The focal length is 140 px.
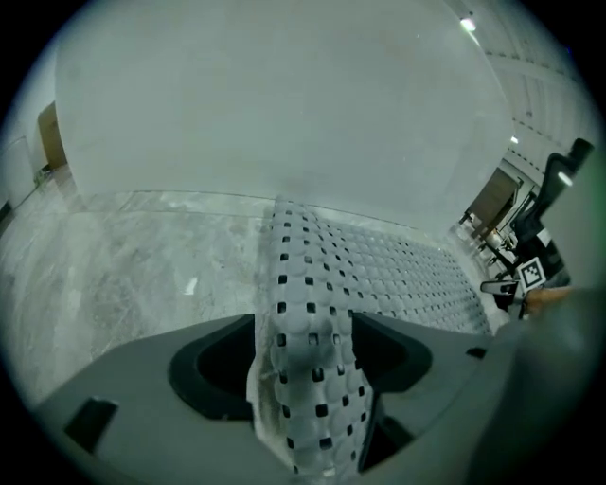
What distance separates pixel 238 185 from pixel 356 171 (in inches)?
10.60

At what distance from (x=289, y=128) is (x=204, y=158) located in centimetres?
18.7

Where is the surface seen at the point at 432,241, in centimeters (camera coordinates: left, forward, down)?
(-48.8, 43.7, -0.5)

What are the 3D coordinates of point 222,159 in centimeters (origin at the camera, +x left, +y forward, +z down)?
(16.7, 24.7, -17.1)

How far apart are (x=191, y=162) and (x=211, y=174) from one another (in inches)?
2.18

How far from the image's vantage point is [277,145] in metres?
0.249

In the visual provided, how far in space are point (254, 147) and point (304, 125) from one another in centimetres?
10.6

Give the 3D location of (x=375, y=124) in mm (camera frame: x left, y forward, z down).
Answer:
(-146, 225, -242)

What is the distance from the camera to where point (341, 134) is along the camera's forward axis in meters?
0.243

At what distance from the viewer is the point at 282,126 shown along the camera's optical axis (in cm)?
22.6

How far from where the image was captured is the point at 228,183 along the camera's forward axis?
0.935 ft

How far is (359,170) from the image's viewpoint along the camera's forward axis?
0.294 meters

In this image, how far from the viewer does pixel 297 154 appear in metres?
0.263

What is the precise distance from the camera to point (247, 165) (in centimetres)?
26.4

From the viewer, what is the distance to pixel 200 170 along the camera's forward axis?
25.3 centimetres

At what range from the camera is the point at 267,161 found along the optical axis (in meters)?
0.264

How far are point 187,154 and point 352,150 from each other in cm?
35.9

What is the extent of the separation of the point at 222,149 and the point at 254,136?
0.069 meters
